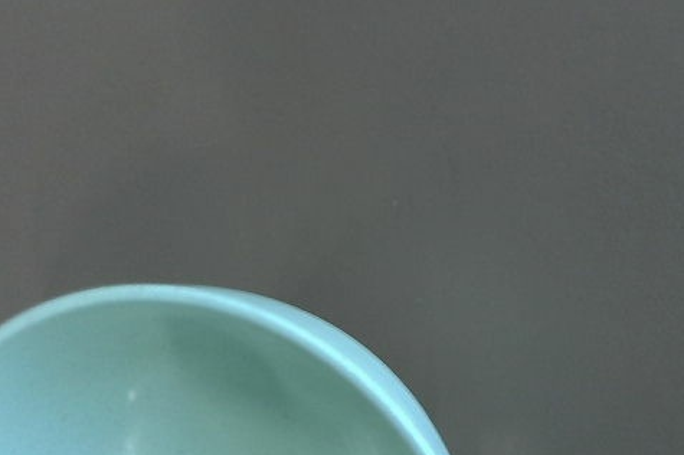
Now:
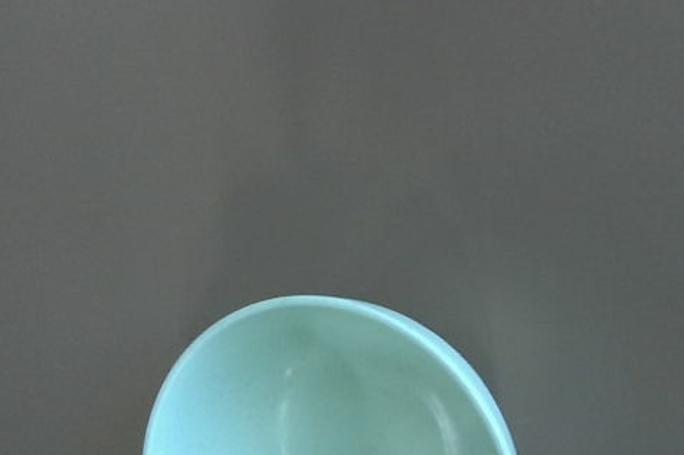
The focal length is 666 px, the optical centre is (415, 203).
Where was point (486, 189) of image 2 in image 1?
[386, 205]
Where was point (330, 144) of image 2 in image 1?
[195, 142]
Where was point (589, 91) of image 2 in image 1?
[517, 84]
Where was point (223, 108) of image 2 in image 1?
[65, 92]
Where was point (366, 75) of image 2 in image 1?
[239, 54]
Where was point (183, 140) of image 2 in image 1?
[17, 131]
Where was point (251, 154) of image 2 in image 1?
[98, 151]
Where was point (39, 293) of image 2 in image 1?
out of view
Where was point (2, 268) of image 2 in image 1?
out of view
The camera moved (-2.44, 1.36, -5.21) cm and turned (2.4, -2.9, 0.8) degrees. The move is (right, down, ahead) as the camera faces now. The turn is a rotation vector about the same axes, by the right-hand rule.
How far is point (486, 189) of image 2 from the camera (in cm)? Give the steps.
Match in image 1: (386, 205)
Lens distortion: small
Corrected for the turn = (386, 205) rotated by (-2.4, 2.9, -0.8) degrees = (420, 233)
Disparity in x = 420 − 486 = -66 px
Pixels from centre = 420 − 415 = 5 px
Depth = (focal length × move right − pixels from centre × move ahead) / disparity = (666 × (-2.44) − 5 × (-5.21)) / (-66) = (-1625.04 − (-26.05)) / (-66) = -1598.99 / (-66) = 24.2 cm
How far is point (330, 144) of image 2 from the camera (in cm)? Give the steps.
Match in image 1: (195, 142)
Lens distortion: small
Corrected for the turn = (195, 142) rotated by (-2.4, 2.9, -0.8) degrees = (232, 174)
Disparity in x = 232 − 330 = -98 px
Pixels from centre = 232 − 415 = -183 px
Depth = (focal length × move right − pixels from centre × move ahead) / disparity = (666 × (-2.44) − (-183) × (-5.21)) / (-98) = (-1625.04 − 953.43) / (-98) = -2578.47 / (-98) = 26.3 cm
